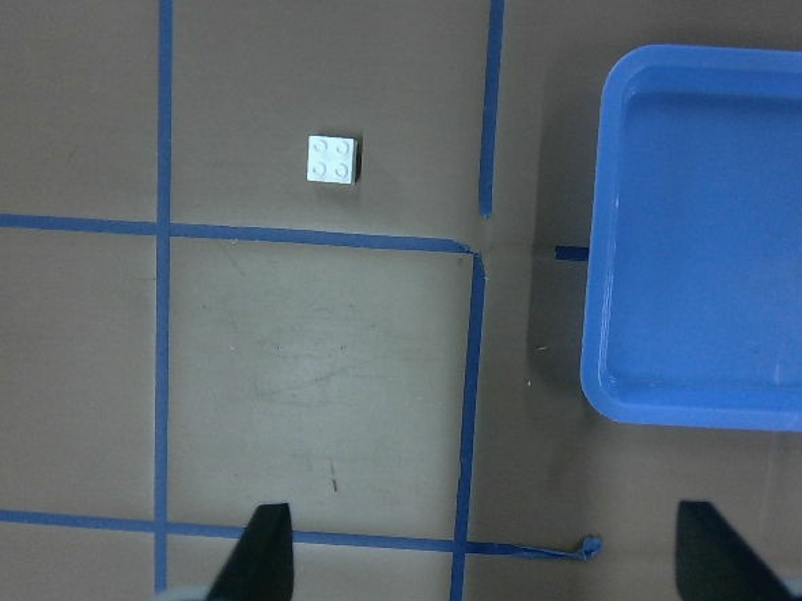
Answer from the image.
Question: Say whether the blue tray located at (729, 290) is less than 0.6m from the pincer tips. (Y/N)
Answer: Y

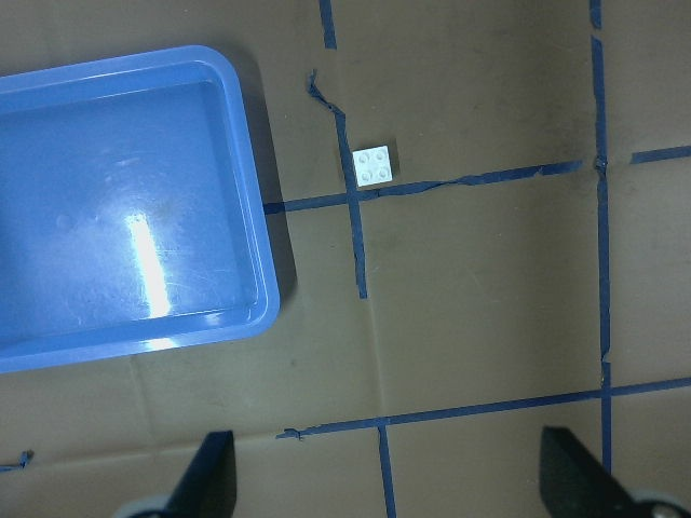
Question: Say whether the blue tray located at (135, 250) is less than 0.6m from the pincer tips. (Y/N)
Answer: Y

